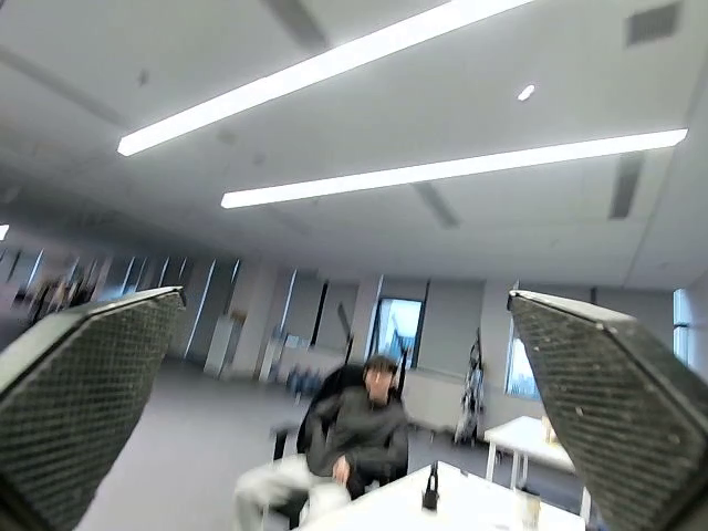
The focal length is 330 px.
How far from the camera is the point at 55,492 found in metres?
0.05

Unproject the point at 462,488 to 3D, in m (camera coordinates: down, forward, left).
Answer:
(0.703, 1.147, -0.375)

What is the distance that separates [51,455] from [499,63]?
1.98m

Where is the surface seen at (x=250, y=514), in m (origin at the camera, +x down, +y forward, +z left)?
(0.885, 1.280, 0.390)

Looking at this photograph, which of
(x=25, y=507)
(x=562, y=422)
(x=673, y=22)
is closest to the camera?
(x=25, y=507)

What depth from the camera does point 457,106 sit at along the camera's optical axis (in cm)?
185.8

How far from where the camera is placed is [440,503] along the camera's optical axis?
99.4cm

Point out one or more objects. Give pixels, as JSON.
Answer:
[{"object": "ceiling", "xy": [331, 165]}]

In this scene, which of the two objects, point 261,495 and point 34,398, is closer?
point 34,398

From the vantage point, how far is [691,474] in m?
0.04

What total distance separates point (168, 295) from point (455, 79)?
78.26 inches

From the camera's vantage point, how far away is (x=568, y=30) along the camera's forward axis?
53.61 inches

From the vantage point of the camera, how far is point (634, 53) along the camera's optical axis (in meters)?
1.40

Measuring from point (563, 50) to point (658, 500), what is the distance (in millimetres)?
1945

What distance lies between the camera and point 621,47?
1381 millimetres

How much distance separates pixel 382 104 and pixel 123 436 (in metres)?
2.16

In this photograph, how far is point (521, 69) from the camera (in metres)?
1.57

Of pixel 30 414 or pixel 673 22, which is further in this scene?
pixel 673 22
